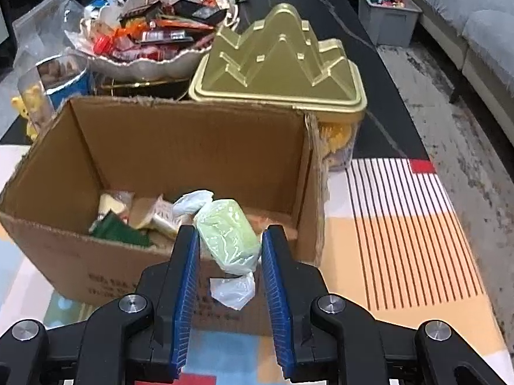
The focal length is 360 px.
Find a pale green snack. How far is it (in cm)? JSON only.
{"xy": [223, 225], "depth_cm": 12.1}
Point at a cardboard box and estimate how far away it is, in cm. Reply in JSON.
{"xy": [255, 156], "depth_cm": 34.1}
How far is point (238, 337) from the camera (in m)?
0.293
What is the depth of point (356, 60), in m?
0.677
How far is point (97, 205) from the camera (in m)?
0.390
